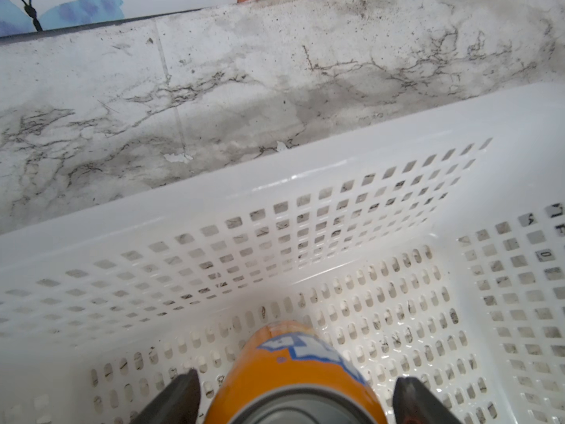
<question>Is my hand nearer to the basket at 282,173 or to the orange can at 282,378?</question>
<answer>the orange can</answer>
